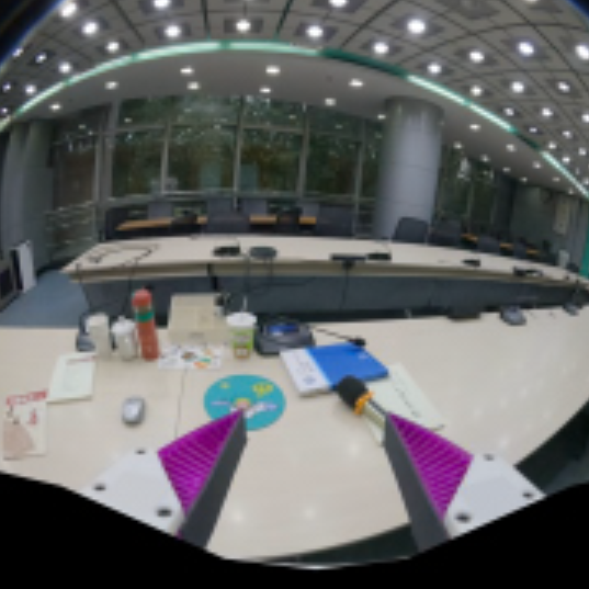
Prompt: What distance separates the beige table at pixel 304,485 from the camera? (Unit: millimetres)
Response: It's roughly 494mm from the lens.

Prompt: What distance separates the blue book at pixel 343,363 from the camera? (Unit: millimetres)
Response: It's roughly 877mm from the lens.

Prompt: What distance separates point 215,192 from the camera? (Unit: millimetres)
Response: It's roughly 5071mm from the lens.

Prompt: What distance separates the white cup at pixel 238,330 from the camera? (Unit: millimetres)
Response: It's roughly 850mm from the lens.

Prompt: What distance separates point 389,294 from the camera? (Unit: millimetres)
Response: It's roughly 3025mm from the lens.

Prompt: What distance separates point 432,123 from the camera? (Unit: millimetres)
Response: It's roughly 3512mm from the lens.

